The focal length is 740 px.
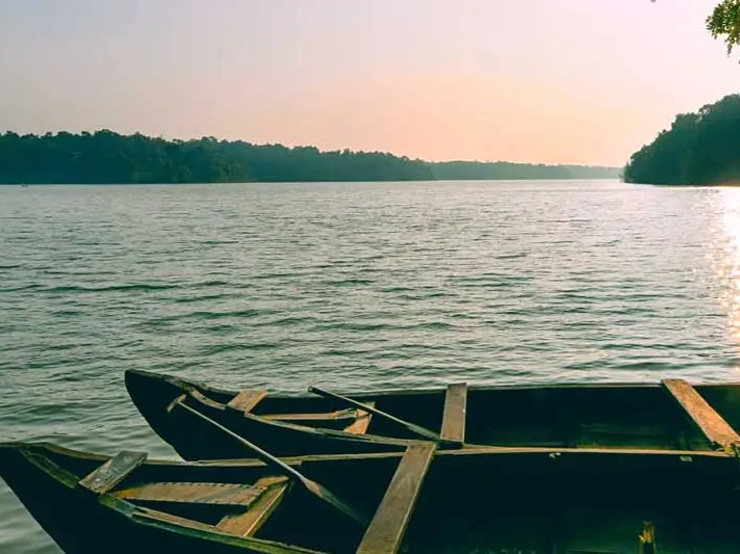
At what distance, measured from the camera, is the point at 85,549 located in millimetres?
6371

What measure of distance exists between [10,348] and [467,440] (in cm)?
1494

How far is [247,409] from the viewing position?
29.6 feet

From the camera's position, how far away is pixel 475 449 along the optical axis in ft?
23.8

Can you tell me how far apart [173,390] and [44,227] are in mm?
65714

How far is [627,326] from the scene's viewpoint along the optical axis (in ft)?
69.8

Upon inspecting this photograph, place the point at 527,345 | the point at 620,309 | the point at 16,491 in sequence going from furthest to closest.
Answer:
the point at 620,309
the point at 527,345
the point at 16,491

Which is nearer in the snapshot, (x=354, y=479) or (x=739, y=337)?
(x=354, y=479)

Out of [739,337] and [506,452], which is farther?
[739,337]

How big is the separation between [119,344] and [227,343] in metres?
2.93

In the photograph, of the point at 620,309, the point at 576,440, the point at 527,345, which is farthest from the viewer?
the point at 620,309

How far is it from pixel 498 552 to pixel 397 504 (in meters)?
1.38

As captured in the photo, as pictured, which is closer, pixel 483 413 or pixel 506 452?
pixel 506 452

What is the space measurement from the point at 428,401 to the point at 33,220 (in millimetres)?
78409

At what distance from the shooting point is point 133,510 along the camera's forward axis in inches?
239

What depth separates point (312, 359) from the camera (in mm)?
18355

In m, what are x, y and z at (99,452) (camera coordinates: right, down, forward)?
(-4.41, 2.87, 12.06)

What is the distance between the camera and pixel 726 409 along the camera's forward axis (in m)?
9.12

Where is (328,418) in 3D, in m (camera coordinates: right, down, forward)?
(-0.51, 1.72, 8.99)

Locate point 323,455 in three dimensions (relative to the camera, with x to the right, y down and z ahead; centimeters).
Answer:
(-47, 180, 742)

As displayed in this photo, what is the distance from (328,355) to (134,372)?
30.5 feet

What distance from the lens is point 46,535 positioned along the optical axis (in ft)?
30.1

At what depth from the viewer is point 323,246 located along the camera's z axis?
4846cm
